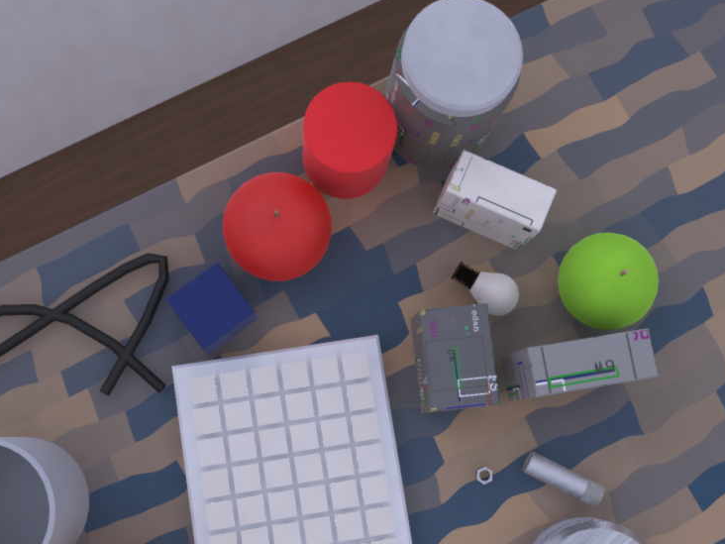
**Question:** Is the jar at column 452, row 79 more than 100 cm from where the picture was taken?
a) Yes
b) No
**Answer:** b

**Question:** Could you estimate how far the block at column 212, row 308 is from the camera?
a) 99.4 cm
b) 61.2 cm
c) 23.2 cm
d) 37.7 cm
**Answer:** b

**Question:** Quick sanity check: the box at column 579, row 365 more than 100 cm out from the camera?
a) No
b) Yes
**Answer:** a

